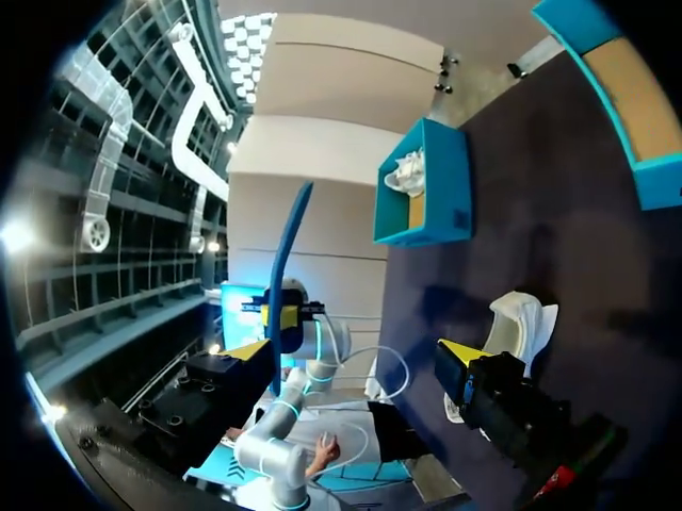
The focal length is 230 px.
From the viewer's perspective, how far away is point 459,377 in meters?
0.081

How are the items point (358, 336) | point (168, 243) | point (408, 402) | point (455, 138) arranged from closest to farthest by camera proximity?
1. point (455, 138)
2. point (408, 402)
3. point (358, 336)
4. point (168, 243)

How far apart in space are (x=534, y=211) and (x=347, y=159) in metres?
1.704

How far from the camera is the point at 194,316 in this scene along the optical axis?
230.98 inches

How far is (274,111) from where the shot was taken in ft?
5.622

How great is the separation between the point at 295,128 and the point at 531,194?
79.69 inches

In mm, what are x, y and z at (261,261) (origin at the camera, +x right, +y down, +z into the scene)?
(-864, -6, 1934)

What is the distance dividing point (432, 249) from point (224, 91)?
23.522 feet

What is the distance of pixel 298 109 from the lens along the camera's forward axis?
5.743 feet

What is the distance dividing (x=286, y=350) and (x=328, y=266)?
68.38 inches

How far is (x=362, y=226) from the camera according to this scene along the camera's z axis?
77.19 inches

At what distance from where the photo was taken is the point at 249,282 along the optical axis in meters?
1.966

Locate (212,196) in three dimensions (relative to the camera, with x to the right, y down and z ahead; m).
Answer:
(-4.503, -2.063, 5.803)

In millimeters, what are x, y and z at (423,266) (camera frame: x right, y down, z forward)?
(222, 15, 717)

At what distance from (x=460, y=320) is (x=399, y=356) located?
39.3cm

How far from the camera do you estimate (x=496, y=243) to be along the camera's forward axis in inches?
16.12

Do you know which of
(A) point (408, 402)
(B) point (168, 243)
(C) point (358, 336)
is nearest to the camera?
(A) point (408, 402)

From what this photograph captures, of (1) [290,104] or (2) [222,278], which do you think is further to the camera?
(2) [222,278]

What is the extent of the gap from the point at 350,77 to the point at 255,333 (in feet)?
8.151

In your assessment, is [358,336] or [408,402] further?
[358,336]

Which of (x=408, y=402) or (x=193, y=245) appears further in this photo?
(x=193, y=245)

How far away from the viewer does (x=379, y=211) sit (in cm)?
81.6

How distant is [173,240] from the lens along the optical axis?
4.814 metres
